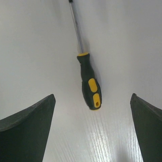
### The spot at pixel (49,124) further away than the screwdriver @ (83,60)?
nope

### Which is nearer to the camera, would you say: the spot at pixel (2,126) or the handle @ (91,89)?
the spot at pixel (2,126)

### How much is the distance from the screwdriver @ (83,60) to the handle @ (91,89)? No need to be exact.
4 cm

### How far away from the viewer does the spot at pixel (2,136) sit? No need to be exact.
7 cm

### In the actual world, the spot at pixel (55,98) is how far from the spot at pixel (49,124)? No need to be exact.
10 cm

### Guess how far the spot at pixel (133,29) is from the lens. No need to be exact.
17 cm

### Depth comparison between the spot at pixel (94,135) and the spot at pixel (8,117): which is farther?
the spot at pixel (94,135)

